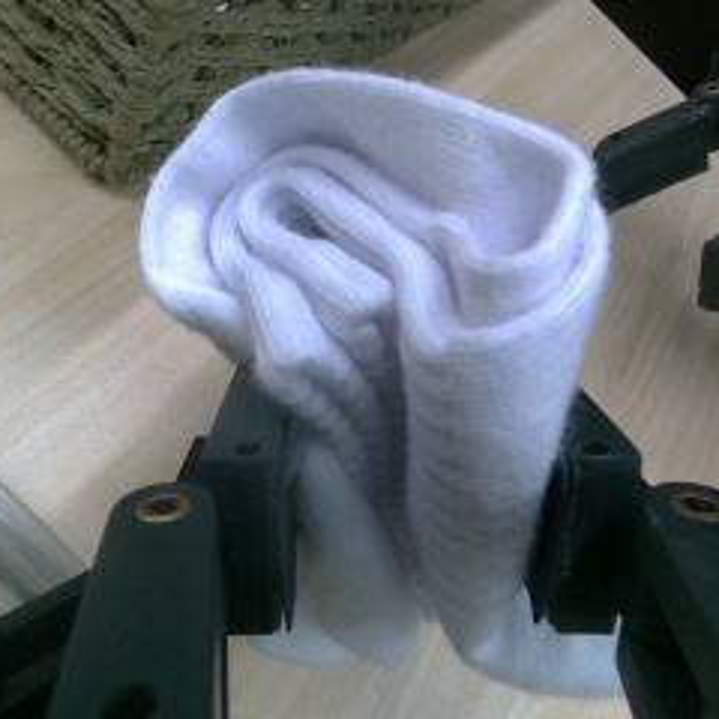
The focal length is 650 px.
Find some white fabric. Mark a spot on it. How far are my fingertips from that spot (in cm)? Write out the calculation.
Where the fingertips would meet: at (389, 402), depth ≈ 11.4 cm
White fabric: at (372, 238), depth ≈ 7.8 cm
Forward = object depth - fingertip depth = 7.8 - 11.4 = -3.6 cm
Right of the fingertips ≈ -0.5 cm
Down from the fingertips ≈ -2.2 cm
Distance = √(forward² + right² + down²) = √((-3.6)² + (-0.5)² + (-2.2)²) = 4.2 cm
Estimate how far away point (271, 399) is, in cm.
8.4
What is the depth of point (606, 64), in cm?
38.0
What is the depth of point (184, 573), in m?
0.059
